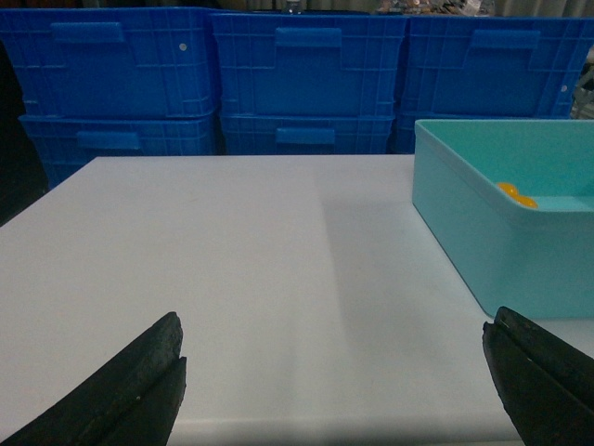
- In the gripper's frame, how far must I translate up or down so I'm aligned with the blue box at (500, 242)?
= 74 millimeters down
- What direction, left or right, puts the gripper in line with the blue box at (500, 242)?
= right
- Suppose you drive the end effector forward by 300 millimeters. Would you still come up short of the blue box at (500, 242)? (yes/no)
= no
